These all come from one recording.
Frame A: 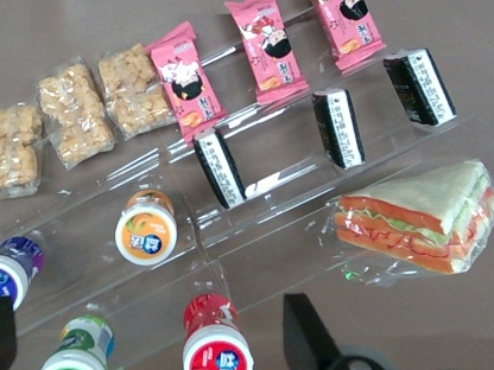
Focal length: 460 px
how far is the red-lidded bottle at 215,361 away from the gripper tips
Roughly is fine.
9 inches

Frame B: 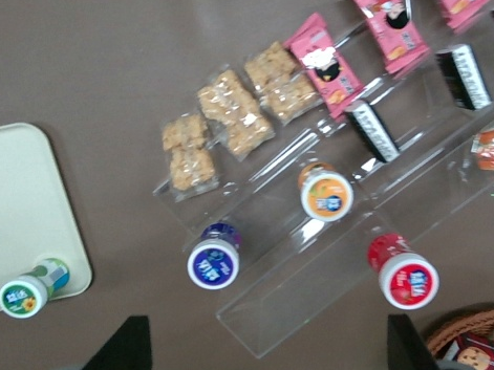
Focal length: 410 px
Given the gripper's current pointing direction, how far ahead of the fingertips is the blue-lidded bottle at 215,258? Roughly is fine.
11 inches

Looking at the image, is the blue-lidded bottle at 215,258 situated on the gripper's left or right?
Left

